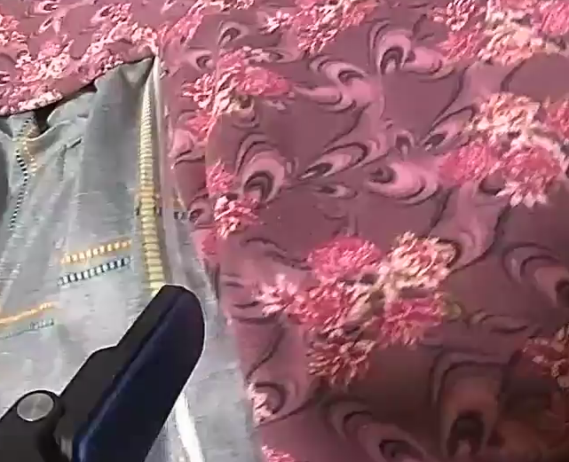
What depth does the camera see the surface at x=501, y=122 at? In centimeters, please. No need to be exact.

20 centimeters.

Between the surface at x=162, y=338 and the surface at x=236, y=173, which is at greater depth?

The surface at x=236, y=173.

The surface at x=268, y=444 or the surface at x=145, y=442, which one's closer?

The surface at x=145, y=442.

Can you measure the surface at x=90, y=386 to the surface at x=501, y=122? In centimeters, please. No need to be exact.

17 centimeters.

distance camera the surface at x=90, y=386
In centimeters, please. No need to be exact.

9 centimeters.

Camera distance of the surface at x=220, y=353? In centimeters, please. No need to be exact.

22 centimeters.

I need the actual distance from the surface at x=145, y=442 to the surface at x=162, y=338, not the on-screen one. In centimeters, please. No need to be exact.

2 centimeters.

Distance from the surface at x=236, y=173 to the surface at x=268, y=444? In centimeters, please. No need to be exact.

12 centimeters.

